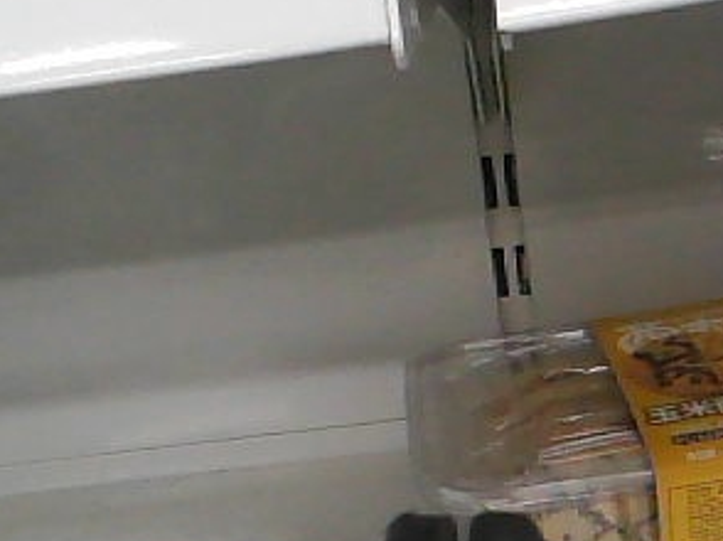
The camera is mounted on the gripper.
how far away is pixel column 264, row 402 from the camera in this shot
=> 67.6 cm
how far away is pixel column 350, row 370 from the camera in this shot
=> 66.4 cm
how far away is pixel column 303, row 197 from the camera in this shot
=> 63.1 cm
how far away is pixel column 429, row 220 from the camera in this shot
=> 62.8 cm
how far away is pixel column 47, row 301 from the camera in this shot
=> 66.7 cm
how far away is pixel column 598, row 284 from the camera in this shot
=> 62.9 cm
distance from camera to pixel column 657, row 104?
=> 59.4 cm
